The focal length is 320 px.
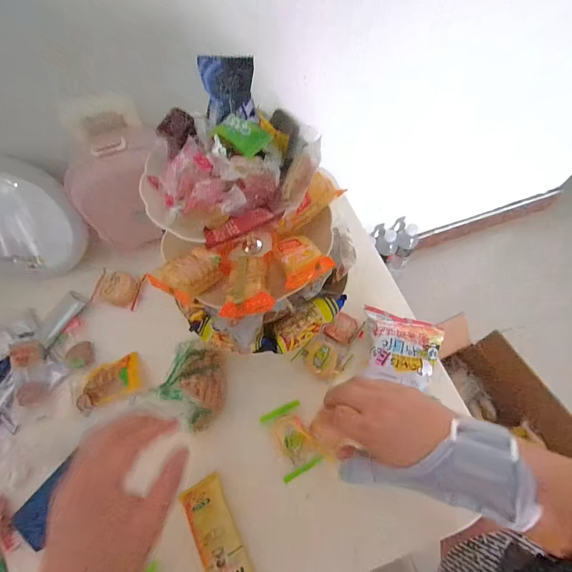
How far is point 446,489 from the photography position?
9.80 inches

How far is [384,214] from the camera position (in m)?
1.350

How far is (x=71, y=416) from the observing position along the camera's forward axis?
418 millimetres

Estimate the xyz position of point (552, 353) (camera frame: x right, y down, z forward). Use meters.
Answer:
(0.854, 0.217, 1.018)

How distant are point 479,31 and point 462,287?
86.6cm

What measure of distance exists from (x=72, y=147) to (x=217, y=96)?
264mm

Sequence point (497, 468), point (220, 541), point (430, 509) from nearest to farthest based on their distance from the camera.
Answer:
point (497, 468) < point (220, 541) < point (430, 509)

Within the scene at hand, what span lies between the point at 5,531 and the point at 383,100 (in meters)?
1.537

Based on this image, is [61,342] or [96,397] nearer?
[96,397]

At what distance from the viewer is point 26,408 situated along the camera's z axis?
1.361ft

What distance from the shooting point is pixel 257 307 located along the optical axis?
29.9 centimetres

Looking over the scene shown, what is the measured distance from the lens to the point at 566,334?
978 mm

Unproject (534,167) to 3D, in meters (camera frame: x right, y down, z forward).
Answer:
(0.855, -0.408, 1.094)

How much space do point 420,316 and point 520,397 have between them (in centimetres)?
55.6

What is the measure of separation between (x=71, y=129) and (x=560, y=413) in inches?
38.53

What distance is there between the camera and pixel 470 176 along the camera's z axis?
1233mm

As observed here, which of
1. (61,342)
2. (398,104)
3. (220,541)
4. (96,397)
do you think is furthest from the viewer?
(398,104)

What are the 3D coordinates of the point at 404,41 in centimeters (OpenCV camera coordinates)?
(43.2, -89.2, 115.8)

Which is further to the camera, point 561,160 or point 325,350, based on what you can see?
point 561,160

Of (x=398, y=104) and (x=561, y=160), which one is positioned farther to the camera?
(x=398, y=104)

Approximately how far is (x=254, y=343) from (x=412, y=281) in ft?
3.331

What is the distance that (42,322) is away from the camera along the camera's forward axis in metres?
0.474

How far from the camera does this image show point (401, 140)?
130.2 cm
